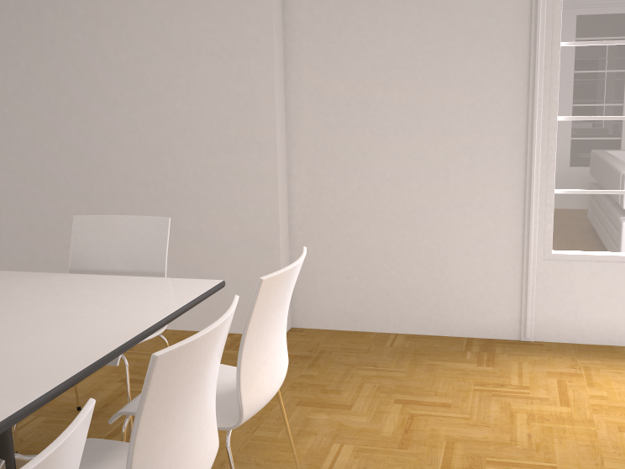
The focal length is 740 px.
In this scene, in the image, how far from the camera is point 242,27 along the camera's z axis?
14.1 feet

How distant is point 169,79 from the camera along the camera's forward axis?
4.48 metres

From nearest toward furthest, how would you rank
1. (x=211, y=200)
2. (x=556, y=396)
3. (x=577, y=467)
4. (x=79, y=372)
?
(x=79, y=372) < (x=577, y=467) < (x=556, y=396) < (x=211, y=200)

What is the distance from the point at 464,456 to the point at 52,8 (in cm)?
353

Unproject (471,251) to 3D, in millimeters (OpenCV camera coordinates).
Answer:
(940, 102, 4368)

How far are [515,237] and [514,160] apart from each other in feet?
1.45

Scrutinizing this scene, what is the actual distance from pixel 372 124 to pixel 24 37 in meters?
2.22

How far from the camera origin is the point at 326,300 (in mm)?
4661

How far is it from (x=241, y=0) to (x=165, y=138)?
935 millimetres

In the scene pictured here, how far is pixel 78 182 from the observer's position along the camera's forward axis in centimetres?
476

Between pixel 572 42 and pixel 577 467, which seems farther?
pixel 572 42

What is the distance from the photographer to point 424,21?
13.8ft

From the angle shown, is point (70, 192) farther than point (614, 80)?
Yes

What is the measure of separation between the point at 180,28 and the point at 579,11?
2.25 metres

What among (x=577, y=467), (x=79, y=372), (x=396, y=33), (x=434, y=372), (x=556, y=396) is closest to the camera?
(x=79, y=372)

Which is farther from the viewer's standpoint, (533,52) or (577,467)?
(533,52)

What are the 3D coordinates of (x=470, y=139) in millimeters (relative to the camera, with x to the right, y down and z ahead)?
(909, -542, 4253)

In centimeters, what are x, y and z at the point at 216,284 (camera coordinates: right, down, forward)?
(-38, 20, 293)

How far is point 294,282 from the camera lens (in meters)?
2.46

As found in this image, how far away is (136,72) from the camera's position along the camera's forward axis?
452cm

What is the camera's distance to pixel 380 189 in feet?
14.6

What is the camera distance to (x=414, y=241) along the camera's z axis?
4446 millimetres

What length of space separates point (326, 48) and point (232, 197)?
1039 millimetres
